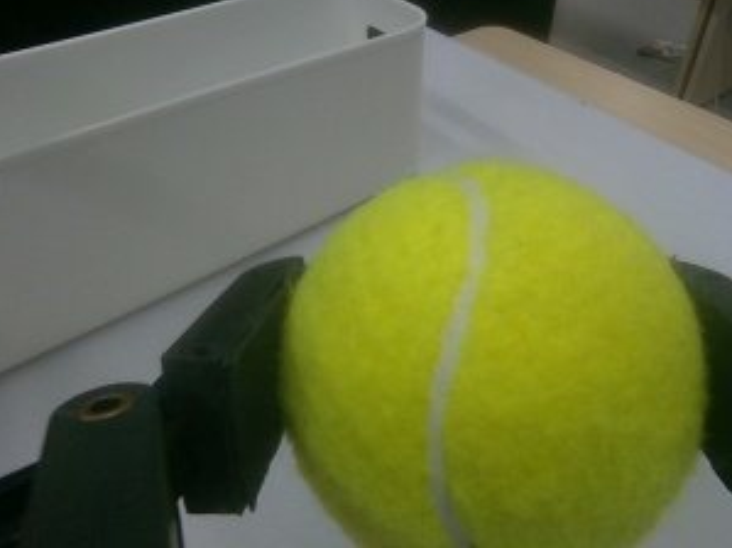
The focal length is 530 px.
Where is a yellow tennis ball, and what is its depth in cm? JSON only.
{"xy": [488, 353], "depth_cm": 5.9}
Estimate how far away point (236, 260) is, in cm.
26.7
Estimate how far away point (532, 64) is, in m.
0.49
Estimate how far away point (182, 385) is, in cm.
6.4
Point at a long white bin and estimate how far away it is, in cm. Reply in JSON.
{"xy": [143, 170], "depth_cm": 21.0}
